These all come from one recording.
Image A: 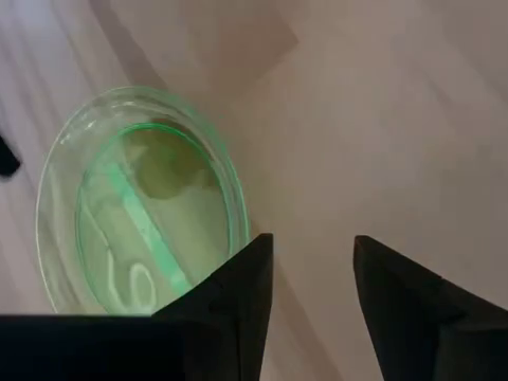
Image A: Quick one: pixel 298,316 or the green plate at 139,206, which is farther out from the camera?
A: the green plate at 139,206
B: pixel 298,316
A
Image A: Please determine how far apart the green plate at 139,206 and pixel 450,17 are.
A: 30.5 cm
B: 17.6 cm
B
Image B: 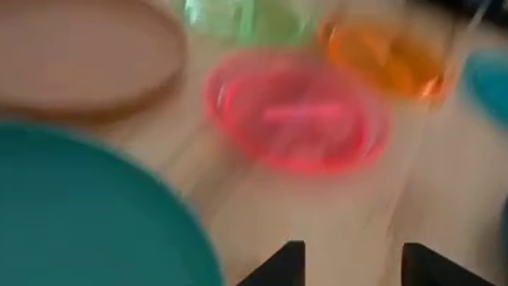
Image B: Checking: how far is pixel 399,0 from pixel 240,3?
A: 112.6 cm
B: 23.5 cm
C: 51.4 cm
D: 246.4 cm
B
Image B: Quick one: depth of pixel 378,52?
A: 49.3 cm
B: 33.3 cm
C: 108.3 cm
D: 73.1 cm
A
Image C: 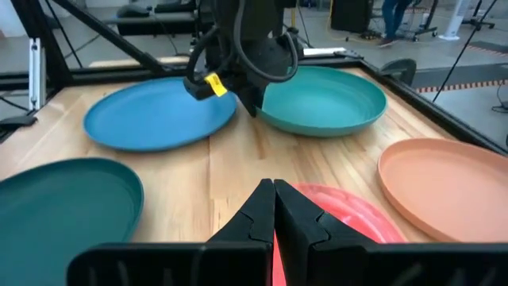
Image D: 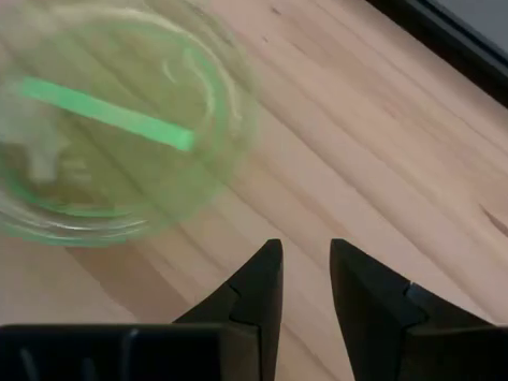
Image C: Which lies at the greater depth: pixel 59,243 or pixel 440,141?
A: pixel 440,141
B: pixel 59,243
A
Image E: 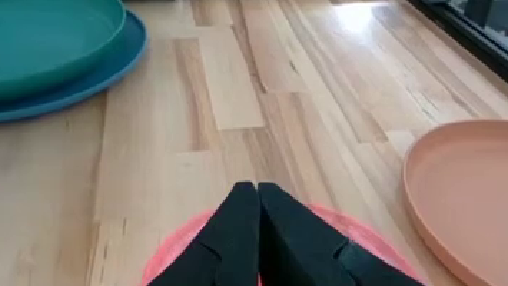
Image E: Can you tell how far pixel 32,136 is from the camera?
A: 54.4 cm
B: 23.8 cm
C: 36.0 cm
C
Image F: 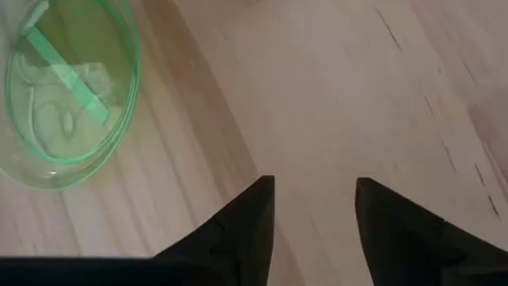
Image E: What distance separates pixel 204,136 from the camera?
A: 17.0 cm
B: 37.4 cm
B
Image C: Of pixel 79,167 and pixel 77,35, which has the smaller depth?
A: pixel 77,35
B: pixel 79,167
B
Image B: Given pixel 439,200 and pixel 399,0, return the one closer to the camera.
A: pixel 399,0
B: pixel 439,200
B
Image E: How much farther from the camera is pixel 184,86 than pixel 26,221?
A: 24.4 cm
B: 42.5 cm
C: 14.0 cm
C
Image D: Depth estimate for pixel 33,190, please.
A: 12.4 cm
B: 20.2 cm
B
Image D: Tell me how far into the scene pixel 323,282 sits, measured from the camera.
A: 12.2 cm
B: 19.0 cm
B
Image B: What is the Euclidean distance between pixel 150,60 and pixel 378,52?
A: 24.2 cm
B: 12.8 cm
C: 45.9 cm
A
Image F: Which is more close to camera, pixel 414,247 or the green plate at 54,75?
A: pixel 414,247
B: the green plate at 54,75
A
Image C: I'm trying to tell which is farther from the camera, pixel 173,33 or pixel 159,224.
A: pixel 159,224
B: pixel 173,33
B
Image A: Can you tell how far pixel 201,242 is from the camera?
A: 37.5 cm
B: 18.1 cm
B
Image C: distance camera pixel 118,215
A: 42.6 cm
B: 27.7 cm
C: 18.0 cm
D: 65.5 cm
B
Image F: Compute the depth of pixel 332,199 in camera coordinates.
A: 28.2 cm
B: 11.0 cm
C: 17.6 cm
C
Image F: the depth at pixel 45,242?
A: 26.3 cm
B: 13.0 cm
A
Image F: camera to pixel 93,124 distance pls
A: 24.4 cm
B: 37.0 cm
A
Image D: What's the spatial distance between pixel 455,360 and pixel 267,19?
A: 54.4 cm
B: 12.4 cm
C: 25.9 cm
C
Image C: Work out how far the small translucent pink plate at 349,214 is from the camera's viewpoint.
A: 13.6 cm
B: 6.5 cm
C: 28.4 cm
C
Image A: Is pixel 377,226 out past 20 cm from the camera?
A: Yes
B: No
B
